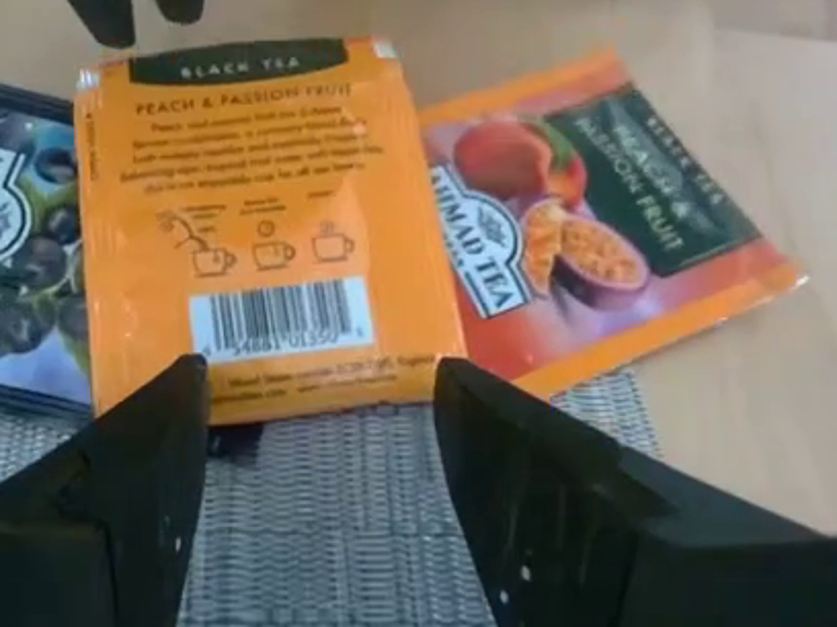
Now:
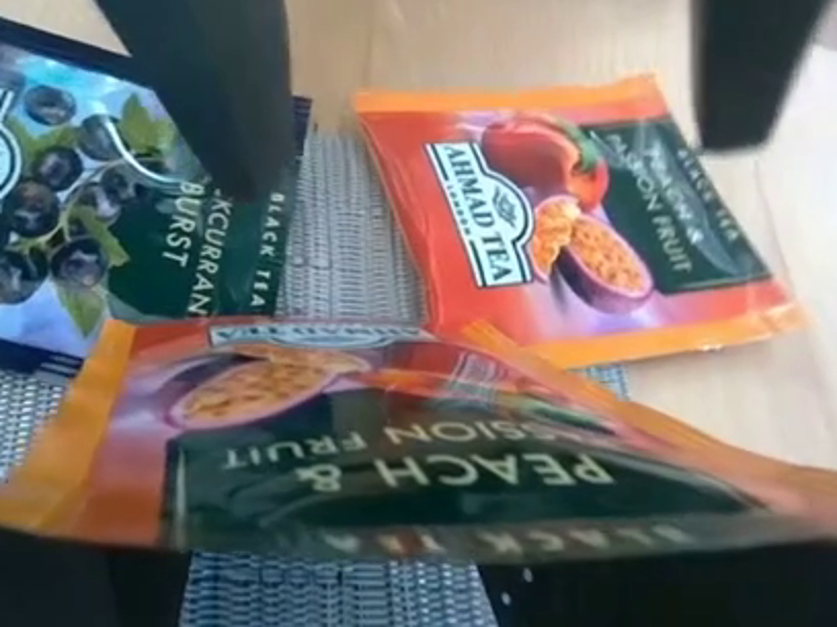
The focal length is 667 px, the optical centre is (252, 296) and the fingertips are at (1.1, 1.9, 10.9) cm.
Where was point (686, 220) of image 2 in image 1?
[668, 194]
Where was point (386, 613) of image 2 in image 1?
out of view
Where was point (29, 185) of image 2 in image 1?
[39, 240]
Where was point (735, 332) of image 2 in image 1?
[738, 301]
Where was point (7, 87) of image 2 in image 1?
[19, 150]
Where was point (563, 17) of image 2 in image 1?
[557, 31]
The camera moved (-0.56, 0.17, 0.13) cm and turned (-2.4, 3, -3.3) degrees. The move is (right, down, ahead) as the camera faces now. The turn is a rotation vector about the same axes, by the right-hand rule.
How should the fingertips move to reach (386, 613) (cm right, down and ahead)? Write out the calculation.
In image 1: out of view, so can't triangulate
Estimated depth: about 9.4 cm
Right of the camera = (x - centre x) * depth / focal length = (386 - 252) * 9.4 / 667 = 1.9 cm
Down from the camera = (y - centre y) * depth / focal length = (613 - 296) * 9.4 / 667 = 4.5 cm
Offset = (right, down, depth) - fingertips = (1.9, 4.5, 9.4) - (1.1, 1.9, 10.9) = (0.8, 2.6, -1.5) cm
Is that point where the fingertips would close? no
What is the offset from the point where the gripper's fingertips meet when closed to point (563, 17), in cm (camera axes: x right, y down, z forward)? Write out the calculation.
In image 1: (557, 31)
Lens distortion: small
Corrected for the turn = (557, 31) rotated by (2.4, -3, 3.3) degrees = (536, 22)
Parallax in x = 536 - 563 = -27 px
Pixels from centre = 536 - 252 = 284 px
Depth = (focal length * move right - pixels from centre * move ahead) / parallax = (667 * (-0.56) - 284 * 0.13) / (-27) = (-373.52 - 36.92) / (-27) = -410.44 / (-27) = 15.2 cm
Right of the camera: about 7.2 cm
Down from the camera: about -6.5 cm
Offset = (right, down, depth) - fingertips = (7.2, -6.5, 15.2) - (1.1, 1.9, 10.9) = (6.1, -8.4, 4.3) cm
Is that point where the fingertips would close? no
